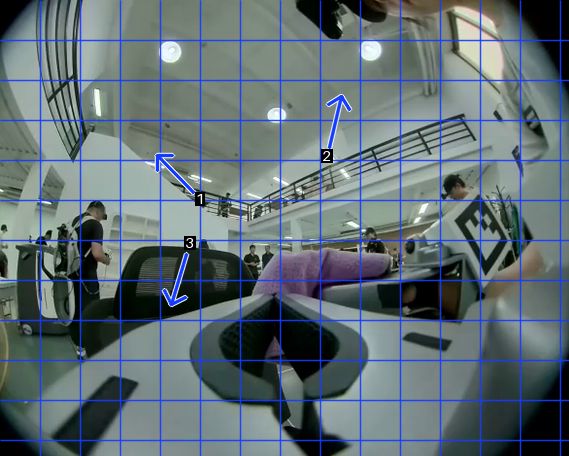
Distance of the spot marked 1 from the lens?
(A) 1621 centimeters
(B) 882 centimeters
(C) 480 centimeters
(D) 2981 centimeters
C
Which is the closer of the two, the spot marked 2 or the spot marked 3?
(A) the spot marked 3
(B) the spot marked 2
A
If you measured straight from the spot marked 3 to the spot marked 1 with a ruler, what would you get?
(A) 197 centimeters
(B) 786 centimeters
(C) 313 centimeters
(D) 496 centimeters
B
